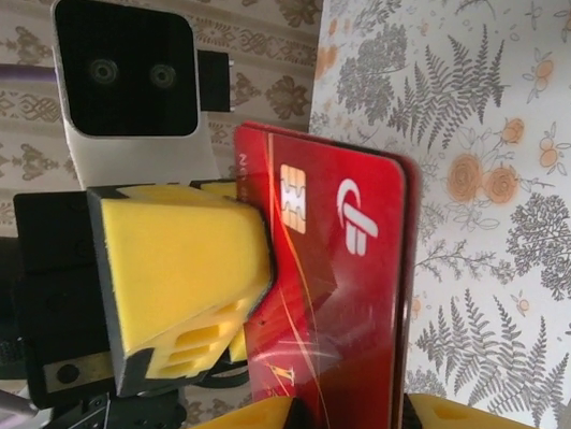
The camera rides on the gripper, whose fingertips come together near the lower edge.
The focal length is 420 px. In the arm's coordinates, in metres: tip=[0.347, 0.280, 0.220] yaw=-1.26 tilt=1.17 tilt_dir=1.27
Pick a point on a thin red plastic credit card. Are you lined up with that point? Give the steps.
Thin red plastic credit card: at (343, 265)
Spot straight below the gripper: (351, 413)
Offset right in the image: about 0.024 m
Offset up in the image: about 0.030 m
Image right, in the arm's axes = (cos(yaw), sin(yaw)) = (cos(-1.26), sin(-1.26)) = (0.306, -0.952)
Image up, in the arm's axes = (-sin(yaw), cos(yaw)) = (0.952, 0.306)
Move = offset right * image right + offset up * image up = 0.024 * (0.306, -0.952) + 0.030 * (0.952, 0.306) = (0.036, -0.014) m
Goal = tip + move = (0.347, 0.280) + (0.036, -0.014) = (0.383, 0.266) m
Distance to move = sqrt(0.036^2 + (-0.014)^2) = 0.039 m
Lined up (within 0.02 m)? 0.039 >= 0.02, so no
